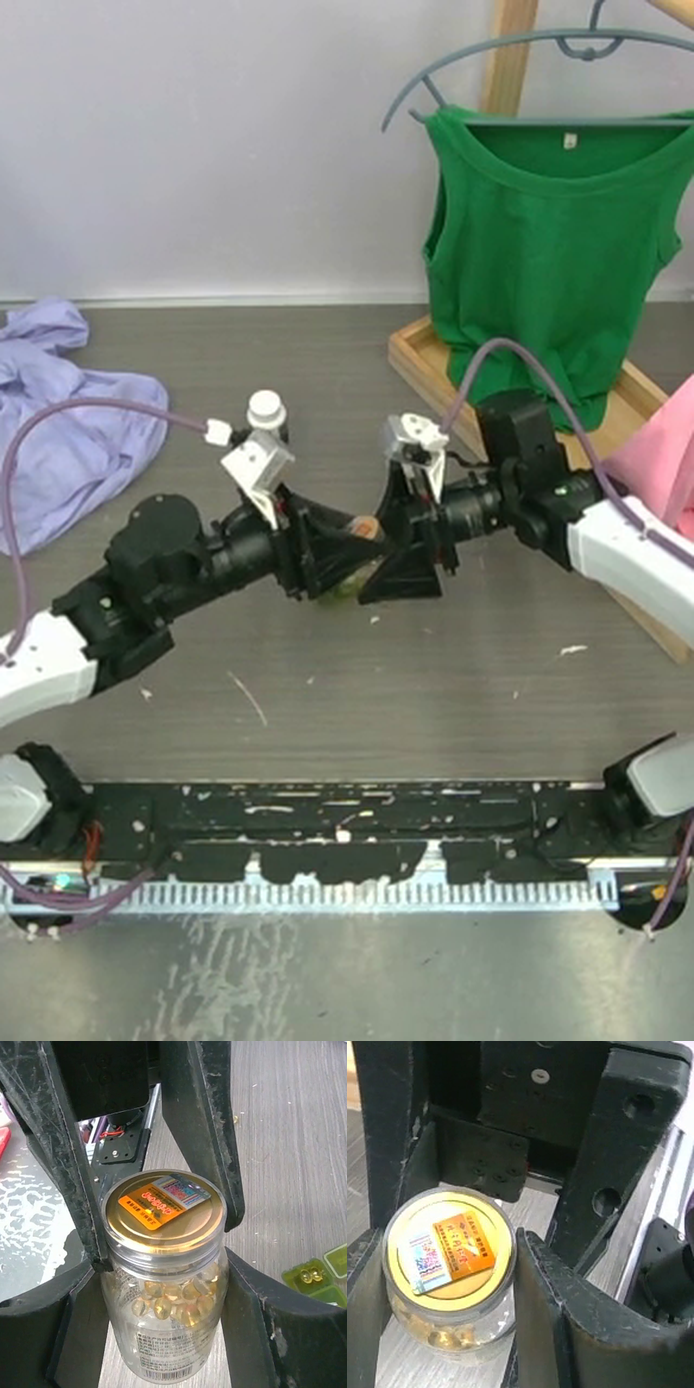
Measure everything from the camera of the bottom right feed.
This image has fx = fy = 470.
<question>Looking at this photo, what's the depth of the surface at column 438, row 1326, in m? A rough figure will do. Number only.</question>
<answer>0.12</answer>
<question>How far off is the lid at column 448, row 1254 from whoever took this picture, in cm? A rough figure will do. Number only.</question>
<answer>13</answer>
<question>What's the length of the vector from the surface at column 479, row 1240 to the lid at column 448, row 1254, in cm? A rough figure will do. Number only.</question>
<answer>1</answer>
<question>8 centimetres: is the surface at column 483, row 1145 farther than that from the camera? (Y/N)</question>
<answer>Y.</answer>
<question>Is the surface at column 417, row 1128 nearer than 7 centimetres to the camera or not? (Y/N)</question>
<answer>N.</answer>
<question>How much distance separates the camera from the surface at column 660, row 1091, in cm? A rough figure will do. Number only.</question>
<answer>13</answer>
